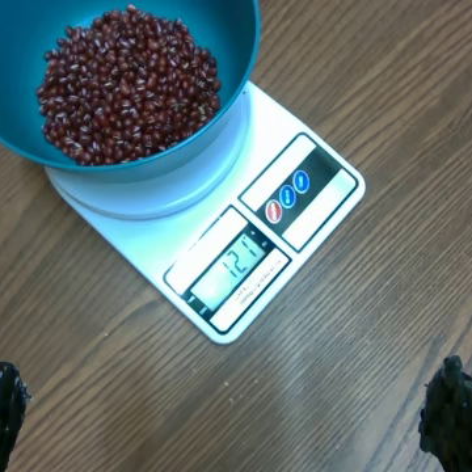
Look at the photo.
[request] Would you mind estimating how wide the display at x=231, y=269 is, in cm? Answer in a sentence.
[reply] A grasp on the display at x=231, y=269 requires a jaw opening of about 2.1 cm.
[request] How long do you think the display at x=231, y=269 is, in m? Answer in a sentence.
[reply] The real-world length of the display at x=231, y=269 comes to approximately 0.051 m.
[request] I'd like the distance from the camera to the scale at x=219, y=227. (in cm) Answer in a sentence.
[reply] The distance from the camera to the scale at x=219, y=227 is 28.2 cm.
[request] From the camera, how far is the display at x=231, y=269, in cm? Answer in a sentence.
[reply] The display at x=231, y=269 is at a depth of 27.8 cm.
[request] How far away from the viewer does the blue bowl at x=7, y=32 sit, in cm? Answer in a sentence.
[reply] The blue bowl at x=7, y=32 lies at roughly 26.0 cm from the camera.
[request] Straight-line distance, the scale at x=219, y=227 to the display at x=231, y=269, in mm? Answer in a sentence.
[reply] Measured point to point, the scale at x=219, y=227 and the display at x=231, y=269 are 29 mm apart.
